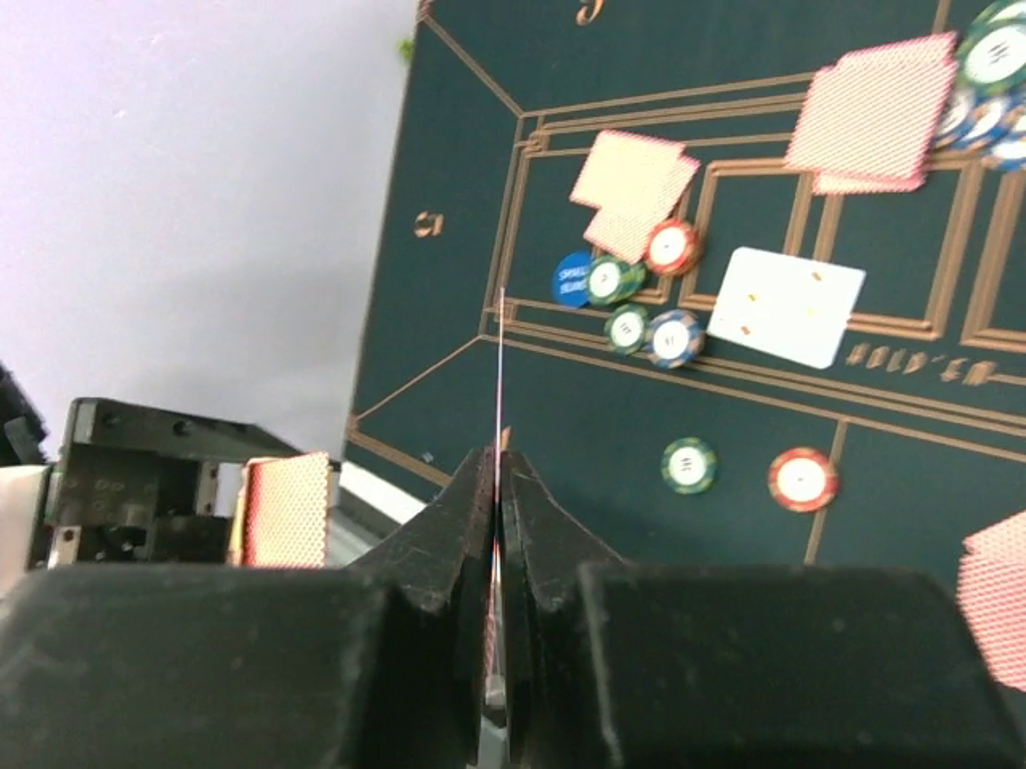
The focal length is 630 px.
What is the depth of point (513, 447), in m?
0.589
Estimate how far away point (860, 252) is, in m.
0.390
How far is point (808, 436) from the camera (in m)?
0.404
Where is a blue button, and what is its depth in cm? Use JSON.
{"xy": [571, 273], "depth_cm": 54.8}
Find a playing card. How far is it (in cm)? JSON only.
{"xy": [786, 305], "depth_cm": 42.0}
